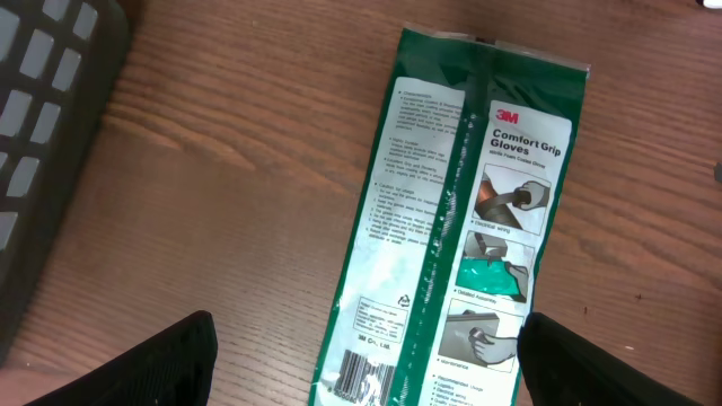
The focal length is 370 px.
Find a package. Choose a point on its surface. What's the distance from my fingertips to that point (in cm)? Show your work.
Where the fingertips would meet: at (360, 333), depth ≈ 9.5 cm
Package: at (482, 111), depth ≈ 25.6 cm
Forward = object depth − fingertip depth = 25.6 − 9.5 = 16.1 cm
Right of the fingertips ≈ 8.3 cm
Down from the fingertips ≈ -9.9 cm
Distance = √(forward² + right² + down²) = √(16.1² + 8.3² + (-9.9)²) = 20.6 cm
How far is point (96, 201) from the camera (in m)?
0.28
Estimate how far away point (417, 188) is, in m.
0.25
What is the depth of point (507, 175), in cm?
25.0
